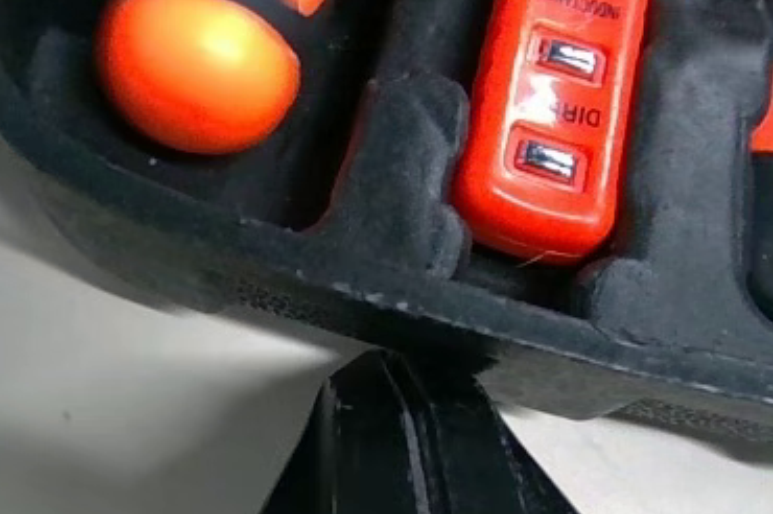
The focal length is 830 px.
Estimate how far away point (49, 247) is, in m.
0.102
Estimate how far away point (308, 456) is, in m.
0.081
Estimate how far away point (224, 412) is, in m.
0.098
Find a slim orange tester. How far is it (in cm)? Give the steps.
Pixel: (542, 168)
Edges: (490, 31), (638, 54)
Span in pixels = √((638 - 490)² + (54 - 31)²) = 150 px
Real span ≈ 1.7 cm
Depth = focal length × real span / span in pixels = 830 × 1.7 / 150 = 9.4 cm
